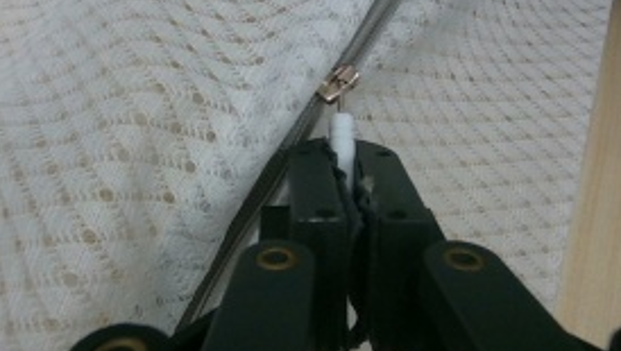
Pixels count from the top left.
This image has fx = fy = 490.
Is it pixel <522, 89> or pixel <7, 173> that's farther from the camera?
Answer: pixel <522, 89>
What distance is the metal slider near <338, 82> from the camera at? Answer in millimeters. Number only.
Answer: 136
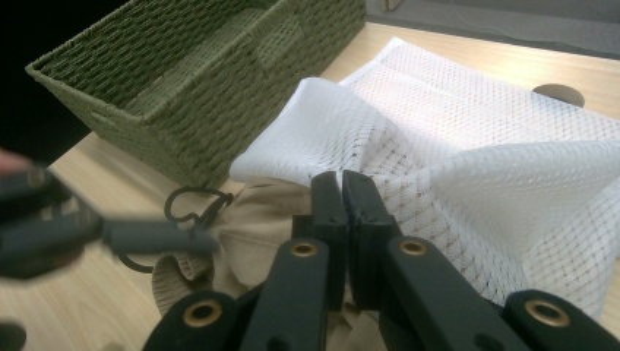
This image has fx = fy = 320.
Is it pixel <556, 48> or pixel <560, 97> that's farther from the camera?
Answer: pixel <556, 48>
What distance is the round grommet near <560, 92> from the camera at? Answer in millimeters. Number only.
Answer: 342
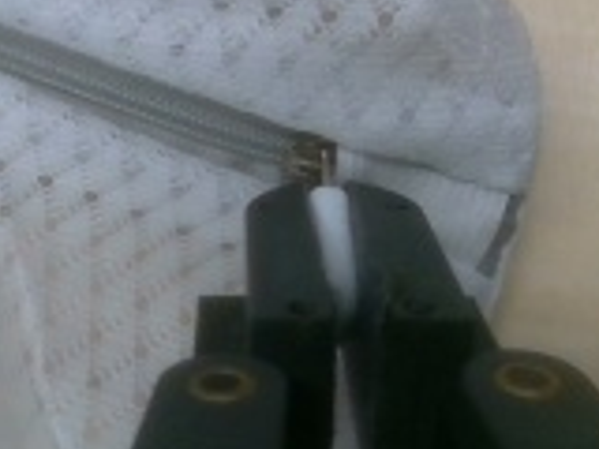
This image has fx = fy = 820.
What distance is pixel <76, 256> from the camera at? Answer in millimeters. Number only.
Answer: 126
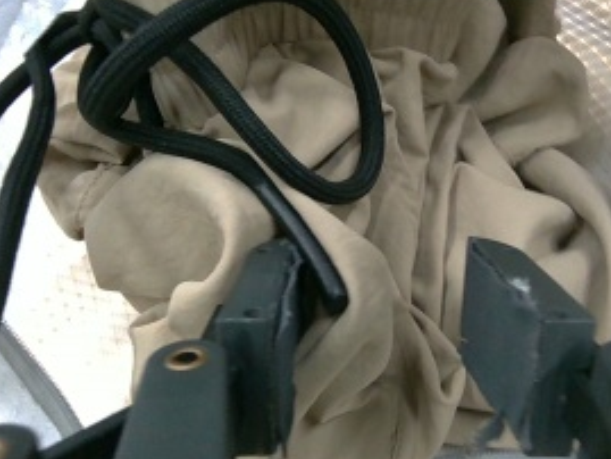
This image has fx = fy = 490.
What distance is the black drawstring near <232, 107> from the camera at? Answer in millimeters. Number only.
Answer: 103
